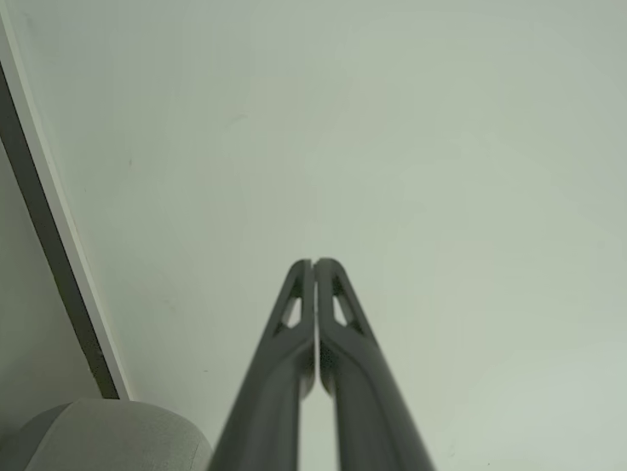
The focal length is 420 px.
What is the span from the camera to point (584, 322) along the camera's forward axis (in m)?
0.805

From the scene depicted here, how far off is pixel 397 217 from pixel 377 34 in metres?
0.285

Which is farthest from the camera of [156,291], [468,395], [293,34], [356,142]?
[468,395]

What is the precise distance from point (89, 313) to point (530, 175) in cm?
84.3

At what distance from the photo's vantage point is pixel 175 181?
26.62 inches

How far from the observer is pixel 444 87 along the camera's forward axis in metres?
0.594

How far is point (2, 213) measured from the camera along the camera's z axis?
64.7 centimetres

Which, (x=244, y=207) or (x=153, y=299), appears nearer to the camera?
(x=244, y=207)

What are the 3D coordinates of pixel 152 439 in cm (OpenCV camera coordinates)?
(-24.0, 30.6, 61.1)

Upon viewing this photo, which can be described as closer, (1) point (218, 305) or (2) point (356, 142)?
(2) point (356, 142)

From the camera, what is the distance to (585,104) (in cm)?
60.1

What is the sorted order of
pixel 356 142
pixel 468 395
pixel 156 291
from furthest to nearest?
1. pixel 468 395
2. pixel 156 291
3. pixel 356 142

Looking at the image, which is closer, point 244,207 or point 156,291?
point 244,207

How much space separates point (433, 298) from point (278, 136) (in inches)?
16.49

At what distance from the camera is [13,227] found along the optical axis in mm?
670

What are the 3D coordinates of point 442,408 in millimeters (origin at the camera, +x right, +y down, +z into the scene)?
(297, 395, 947)

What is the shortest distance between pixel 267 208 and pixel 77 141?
319 millimetres

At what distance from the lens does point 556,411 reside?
0.943 m

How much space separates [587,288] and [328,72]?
0.614 m

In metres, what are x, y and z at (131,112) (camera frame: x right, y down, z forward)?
(-0.274, -0.186, 0.620)

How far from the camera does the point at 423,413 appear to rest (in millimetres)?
956

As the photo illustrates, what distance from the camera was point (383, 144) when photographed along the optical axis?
64.0cm

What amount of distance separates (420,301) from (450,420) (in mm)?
373
